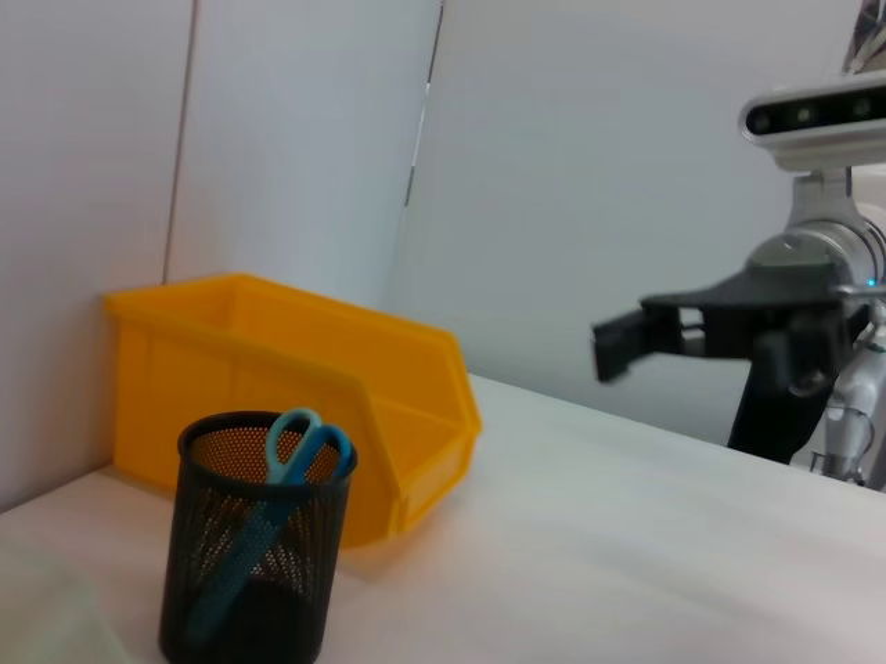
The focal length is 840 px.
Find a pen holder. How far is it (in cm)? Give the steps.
Pixel: (255, 552)
Opposite edges: (172, 532), (336, 549)
Size in the image = sqrt((336 - 172)**2 + (549 - 532)**2) = 165 px
Real size ~ 7.4 cm
Distance from the camera = focal length * real size / size in the image = 840 * 7.4 / 165 = 37.7 cm
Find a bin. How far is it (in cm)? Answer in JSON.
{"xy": [320, 388], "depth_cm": 47.8}
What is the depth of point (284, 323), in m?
0.626
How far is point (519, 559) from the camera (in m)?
0.547
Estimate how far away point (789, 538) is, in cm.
65.9
